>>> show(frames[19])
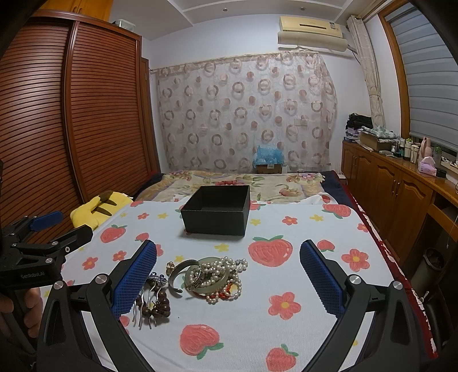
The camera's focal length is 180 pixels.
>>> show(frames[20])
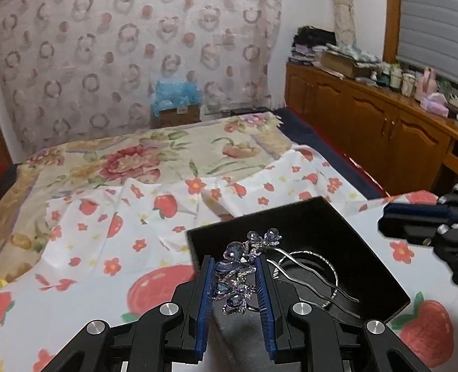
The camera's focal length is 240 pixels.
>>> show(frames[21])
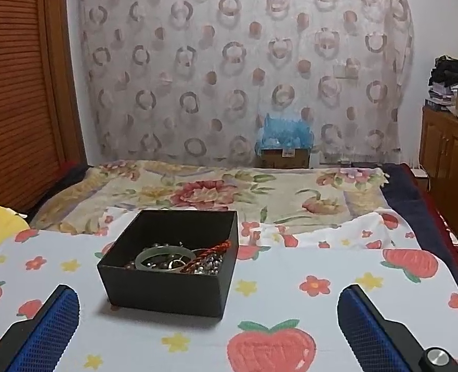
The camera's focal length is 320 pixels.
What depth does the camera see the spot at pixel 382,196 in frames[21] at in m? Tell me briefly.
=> It's 1.173 m away.
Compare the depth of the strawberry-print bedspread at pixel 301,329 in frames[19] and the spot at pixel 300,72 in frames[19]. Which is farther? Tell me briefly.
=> The spot at pixel 300,72 in frames[19] sits farther back.
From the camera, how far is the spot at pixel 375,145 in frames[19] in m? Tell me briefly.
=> The depth is 1.143 m.
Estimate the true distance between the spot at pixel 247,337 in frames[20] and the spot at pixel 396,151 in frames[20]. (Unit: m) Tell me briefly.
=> Looks like 1.400 m.
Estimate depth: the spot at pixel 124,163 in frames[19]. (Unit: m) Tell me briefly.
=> It's roughly 1.113 m from the lens.
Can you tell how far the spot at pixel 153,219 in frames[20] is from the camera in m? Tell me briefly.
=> I'd say 0.645 m.
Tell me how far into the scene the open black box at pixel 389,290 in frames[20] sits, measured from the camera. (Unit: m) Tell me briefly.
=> 0.139 m from the camera.
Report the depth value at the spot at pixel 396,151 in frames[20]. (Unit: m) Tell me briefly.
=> 1.137 m, roughly.
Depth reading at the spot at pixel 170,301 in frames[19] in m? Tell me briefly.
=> Maybe 0.213 m.
